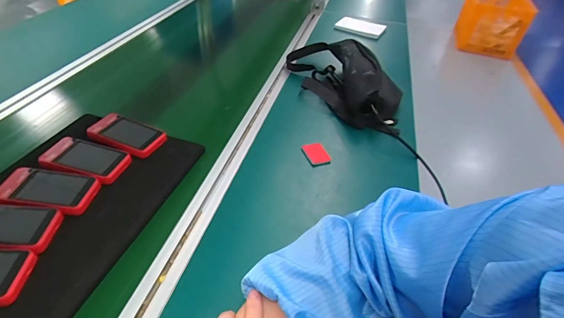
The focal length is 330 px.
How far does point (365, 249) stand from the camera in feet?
1.108

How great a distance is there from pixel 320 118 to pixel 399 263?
41.8 centimetres

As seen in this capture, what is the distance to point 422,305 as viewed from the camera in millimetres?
304

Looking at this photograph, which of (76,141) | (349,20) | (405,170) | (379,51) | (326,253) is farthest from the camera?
(349,20)

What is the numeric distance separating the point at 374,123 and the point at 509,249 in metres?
0.459

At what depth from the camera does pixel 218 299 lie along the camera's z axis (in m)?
0.385

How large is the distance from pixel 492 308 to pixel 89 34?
69.10 inches

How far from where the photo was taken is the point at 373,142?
64.6cm

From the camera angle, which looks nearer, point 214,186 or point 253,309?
point 253,309

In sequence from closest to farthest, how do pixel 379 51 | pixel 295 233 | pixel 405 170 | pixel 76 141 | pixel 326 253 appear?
pixel 326 253, pixel 295 233, pixel 76 141, pixel 405 170, pixel 379 51

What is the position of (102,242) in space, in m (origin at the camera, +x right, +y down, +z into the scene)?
(-0.247, 0.114, 0.452)

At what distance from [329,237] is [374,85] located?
0.403 m

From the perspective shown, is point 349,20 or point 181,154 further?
point 349,20

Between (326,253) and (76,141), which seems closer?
(326,253)

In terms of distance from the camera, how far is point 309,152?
0.586 m

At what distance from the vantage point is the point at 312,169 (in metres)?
0.565

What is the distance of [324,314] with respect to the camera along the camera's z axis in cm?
32.1

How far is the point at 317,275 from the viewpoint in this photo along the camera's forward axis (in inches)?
13.15

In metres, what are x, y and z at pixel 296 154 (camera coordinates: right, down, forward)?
(0.026, -0.008, 0.596)

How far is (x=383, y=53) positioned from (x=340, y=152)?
0.565 m

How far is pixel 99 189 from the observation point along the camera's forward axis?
478mm

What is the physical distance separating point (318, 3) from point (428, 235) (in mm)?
1091

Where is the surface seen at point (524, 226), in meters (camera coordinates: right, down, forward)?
(0.163, 0.045, 0.222)
